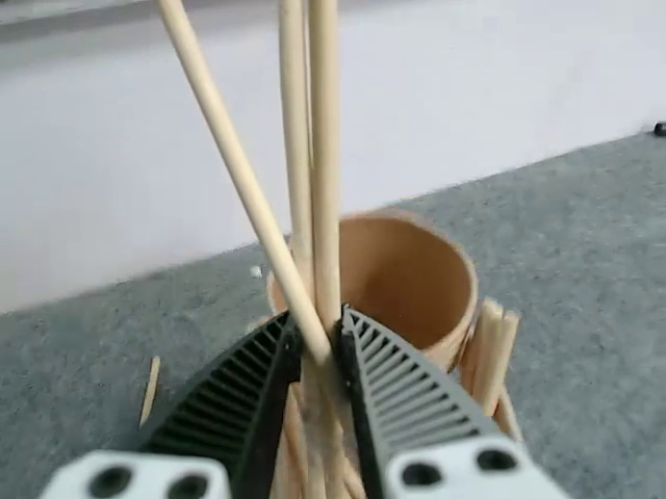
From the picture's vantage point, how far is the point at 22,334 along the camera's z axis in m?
0.414

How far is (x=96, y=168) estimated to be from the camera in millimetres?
384

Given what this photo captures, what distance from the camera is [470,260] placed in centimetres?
43.1

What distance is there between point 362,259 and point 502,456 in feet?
0.452

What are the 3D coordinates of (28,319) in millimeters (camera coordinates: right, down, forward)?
(-275, 65, 427)

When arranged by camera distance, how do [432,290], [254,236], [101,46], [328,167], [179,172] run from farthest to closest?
[254,236] > [179,172] > [101,46] > [432,290] > [328,167]

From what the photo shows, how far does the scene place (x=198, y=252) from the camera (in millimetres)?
461

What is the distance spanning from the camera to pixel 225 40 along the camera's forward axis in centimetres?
35.9

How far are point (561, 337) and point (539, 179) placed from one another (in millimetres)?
225

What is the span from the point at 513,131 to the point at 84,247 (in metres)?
0.437

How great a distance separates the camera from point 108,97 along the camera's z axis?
35.6 centimetres

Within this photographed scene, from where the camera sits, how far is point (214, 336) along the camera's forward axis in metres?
0.389

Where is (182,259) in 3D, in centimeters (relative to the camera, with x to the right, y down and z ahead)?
(-14.7, 1.1, 46.0)

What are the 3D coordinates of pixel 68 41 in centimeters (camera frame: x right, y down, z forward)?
(-18.4, -14.4, 32.7)

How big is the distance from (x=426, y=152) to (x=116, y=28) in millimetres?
293

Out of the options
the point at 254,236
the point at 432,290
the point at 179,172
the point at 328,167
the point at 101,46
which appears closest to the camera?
the point at 328,167

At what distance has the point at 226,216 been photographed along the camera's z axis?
448 mm

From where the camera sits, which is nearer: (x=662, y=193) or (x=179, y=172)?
(x=179, y=172)

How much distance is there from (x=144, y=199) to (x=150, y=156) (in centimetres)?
4.1

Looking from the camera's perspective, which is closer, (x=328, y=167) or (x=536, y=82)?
(x=328, y=167)

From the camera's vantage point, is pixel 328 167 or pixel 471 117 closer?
pixel 328 167

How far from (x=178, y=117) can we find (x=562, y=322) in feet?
1.129

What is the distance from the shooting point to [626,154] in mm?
540
